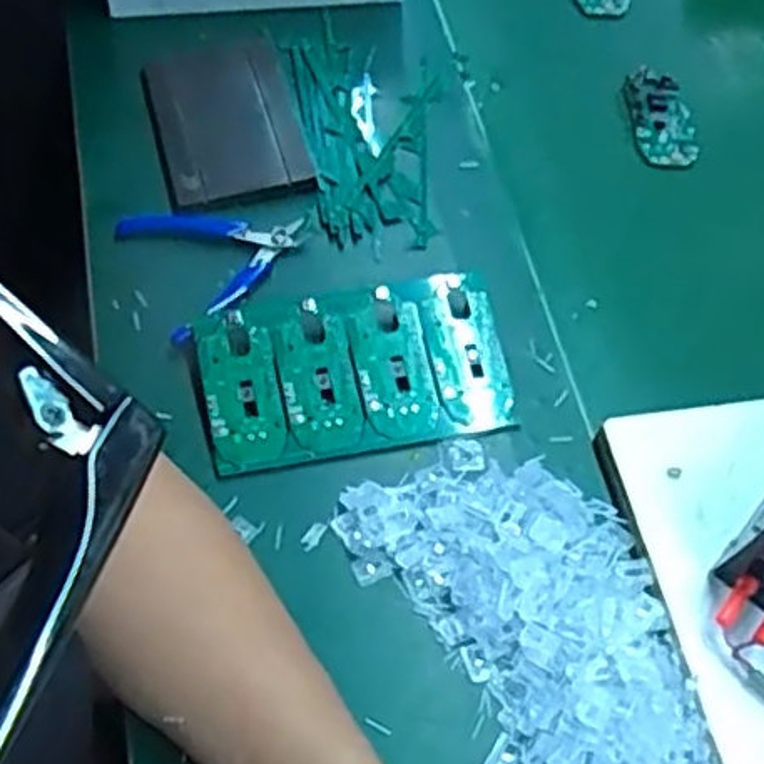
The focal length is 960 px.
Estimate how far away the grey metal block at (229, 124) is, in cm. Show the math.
Edges: (207, 43), (247, 202)
Real span ≈ 11.5 cm
Span in pixels = √((247 - 207)² + (202 - 43)²) = 164 px
Depth = focal length × real span / span in pixels = 960 × 11.5 / 164 = 67.3 cm
